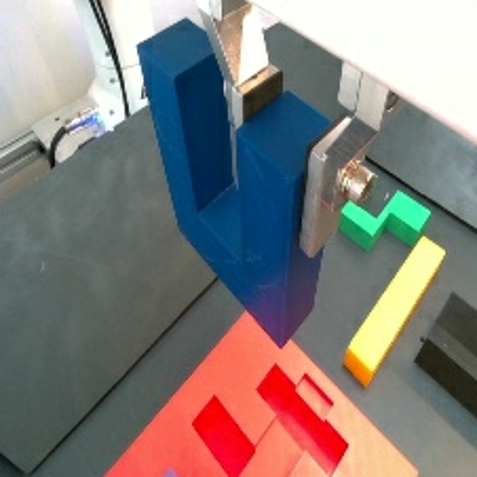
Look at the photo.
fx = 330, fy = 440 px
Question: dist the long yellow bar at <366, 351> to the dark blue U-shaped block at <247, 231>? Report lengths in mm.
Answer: Straight line: 291mm.

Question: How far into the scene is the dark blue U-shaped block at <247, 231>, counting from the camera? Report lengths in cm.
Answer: It's roughly 16.7cm from the lens.

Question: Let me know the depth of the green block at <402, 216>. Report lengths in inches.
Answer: Maybe 20.8in.

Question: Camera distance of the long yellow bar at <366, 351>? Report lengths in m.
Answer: It's roughly 0.408m from the lens.

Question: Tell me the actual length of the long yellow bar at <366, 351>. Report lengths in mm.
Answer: Roughly 198mm at its longest.

